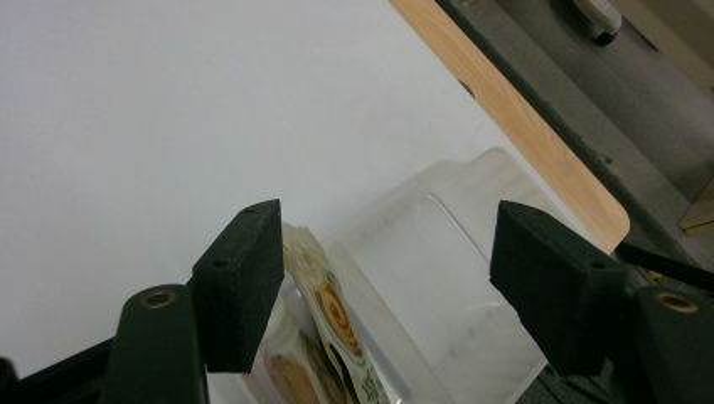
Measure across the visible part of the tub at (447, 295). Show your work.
Real size ≈ 18.0 cm
Edge pixels: (401, 185), (534, 377)
Size in pixels = √((534 - 401)² + (377 - 185)²) = 234 px
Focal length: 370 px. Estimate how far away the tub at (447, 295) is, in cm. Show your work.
Distance = focal length · real size / size in pixels = 370 · 18.0 / 234 = 28.5 cm
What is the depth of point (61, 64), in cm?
30.9
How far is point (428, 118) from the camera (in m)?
0.39
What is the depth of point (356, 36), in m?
0.41
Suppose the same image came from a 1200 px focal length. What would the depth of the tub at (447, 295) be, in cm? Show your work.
Distance = focal length · real size / size in pixels = 1200 · 18.0 / 234 = 92.3 cm
